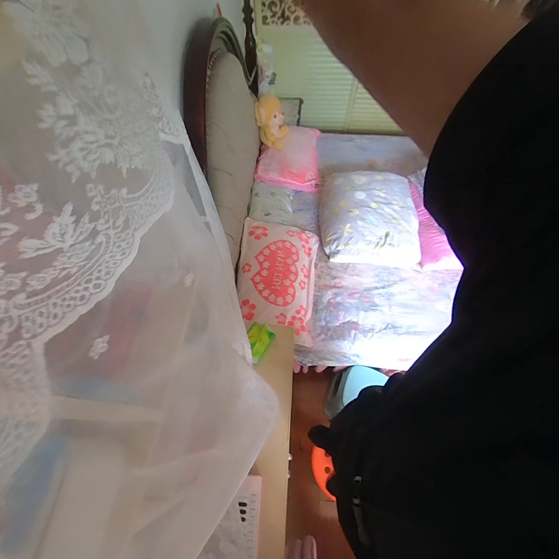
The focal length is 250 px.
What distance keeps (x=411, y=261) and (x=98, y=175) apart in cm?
155.5

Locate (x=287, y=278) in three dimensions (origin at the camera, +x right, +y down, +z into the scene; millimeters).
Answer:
(43, -5, 1336)

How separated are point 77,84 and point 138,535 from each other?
19.58 inches

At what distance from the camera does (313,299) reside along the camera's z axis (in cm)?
139.4

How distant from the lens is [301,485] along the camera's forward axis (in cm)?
147.6

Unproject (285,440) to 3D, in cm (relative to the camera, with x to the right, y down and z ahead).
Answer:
(2.0, 52.1, 81.9)

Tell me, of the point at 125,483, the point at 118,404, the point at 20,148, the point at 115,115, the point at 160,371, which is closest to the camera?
the point at 20,148

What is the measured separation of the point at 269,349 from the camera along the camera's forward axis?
3.124ft

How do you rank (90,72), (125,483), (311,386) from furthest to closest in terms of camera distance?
(311,386) > (125,483) > (90,72)

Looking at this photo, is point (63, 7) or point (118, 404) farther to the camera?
point (118, 404)

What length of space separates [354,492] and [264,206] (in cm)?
152.0

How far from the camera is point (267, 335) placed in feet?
3.12

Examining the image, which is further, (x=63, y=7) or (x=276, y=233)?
(x=276, y=233)

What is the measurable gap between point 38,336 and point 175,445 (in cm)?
31.9

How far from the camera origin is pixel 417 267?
1.49 metres

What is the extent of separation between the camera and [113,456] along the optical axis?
0.37m

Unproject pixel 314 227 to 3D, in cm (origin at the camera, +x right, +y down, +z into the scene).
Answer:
(23.1, -33.7, 165.4)

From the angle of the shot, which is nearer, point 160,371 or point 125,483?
point 125,483

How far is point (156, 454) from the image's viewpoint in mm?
406

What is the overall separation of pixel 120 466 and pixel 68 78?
0.46 meters

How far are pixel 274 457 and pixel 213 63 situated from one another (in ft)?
4.72

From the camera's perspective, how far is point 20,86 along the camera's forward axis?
15.3 centimetres

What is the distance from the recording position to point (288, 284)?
1.32 m
